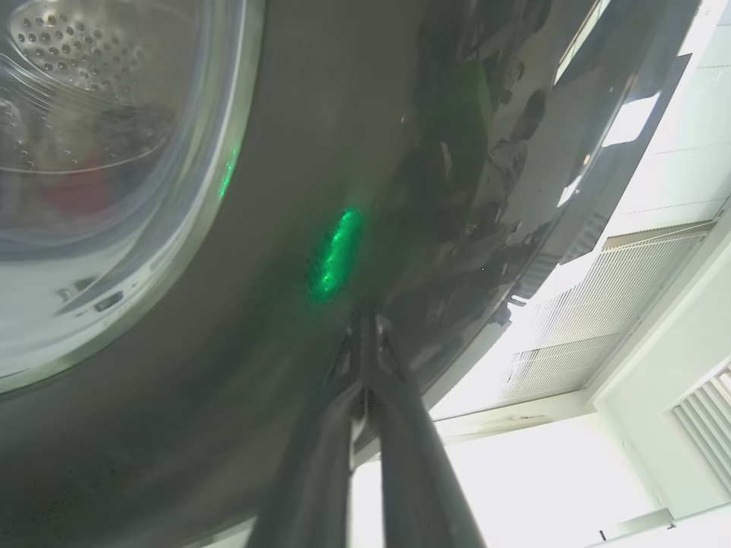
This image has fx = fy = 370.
Q: camera to the point at (x=593, y=383) distance pls
A: 8.1ft
Q: What depth would a depth sensor at the camera report for the point at (x=665, y=394)?
A: 6.7ft
Q: depth from camera for the point at (x=630, y=353)
A: 7.2ft
Q: Please report the distance between the lens and the point at (x=578, y=421).
A: 7.8ft
Q: If I'm looking through this camera, how far away is the point at (x=575, y=348)?
A: 7.2ft
Q: So how far is the point at (x=578, y=421) from the point at (x=575, y=348)?
A: 1.8ft
Q: does the camera sit more than 10ft from the point at (x=647, y=313)
(yes/no)
A: No
Q: Is the point at (x=475, y=436) in excess of 3ft from the lens? (yes/no)
A: Yes
